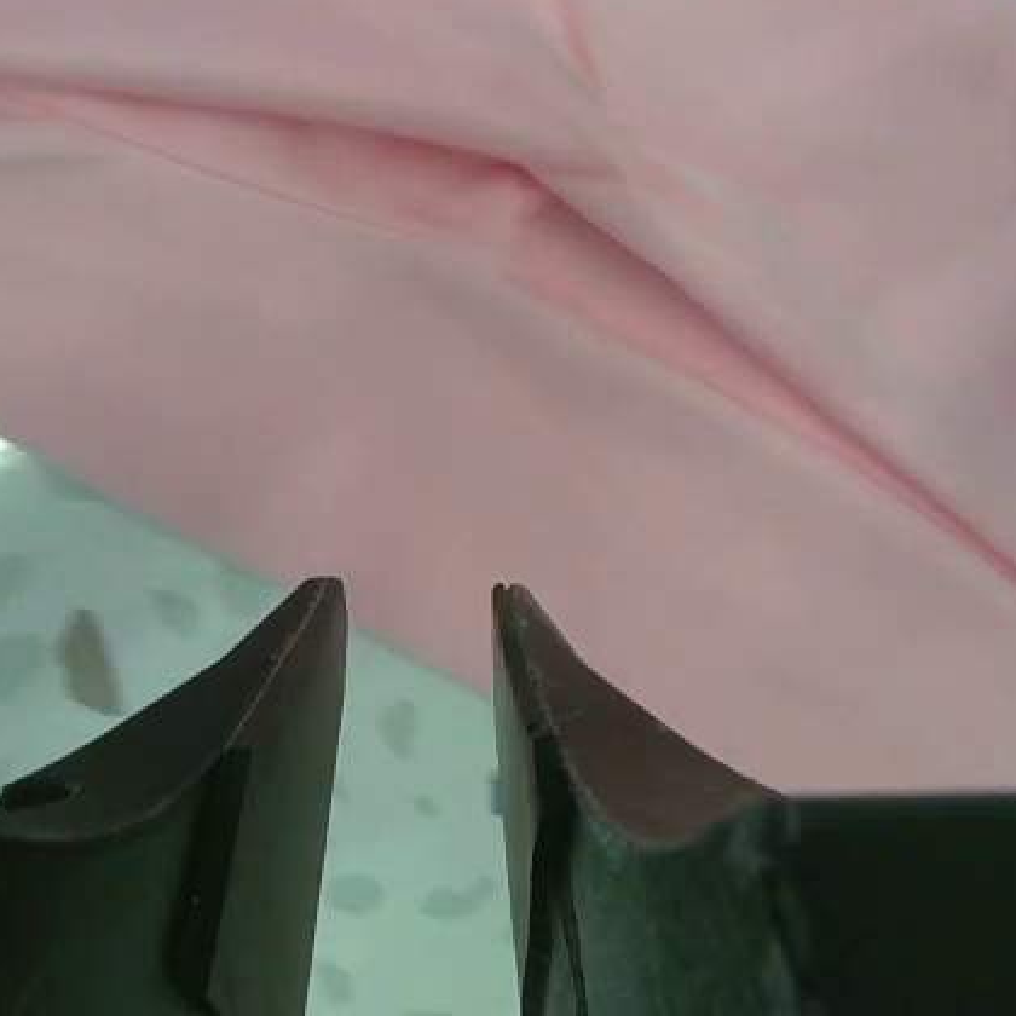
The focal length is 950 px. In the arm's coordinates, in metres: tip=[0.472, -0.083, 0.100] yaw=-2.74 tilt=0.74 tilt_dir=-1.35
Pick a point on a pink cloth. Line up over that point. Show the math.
Pink cloth: pixel (627, 235)
Spot straight below the gripper: (372, 501)
Error right in the picture ≈ 0.064 m
Error up in the picture ≈ 0.066 m
Picture right, in the arm's axes = (cos(yaw), sin(yaw)) = (cos(-2.74), sin(-2.74)) = (-0.920, -0.391)
Picture up, in the arm's axes = (-sin(yaw), cos(yaw)) = (0.391, -0.920)
Move = error right · picture right + error up · picture up = 0.064 · (-0.920, -0.391) + 0.066 · (0.391, -0.920) = (-0.033, -0.086) m
Goal = tip + move = (0.472, -0.083) + (-0.033, -0.086) = (0.439, -0.169) m
Distance to move = √((-0.033)² + (-0.086)²) = 0.092 m
Already lined up (within 0.02 m)? 0.092 ≥ 0.02, so no
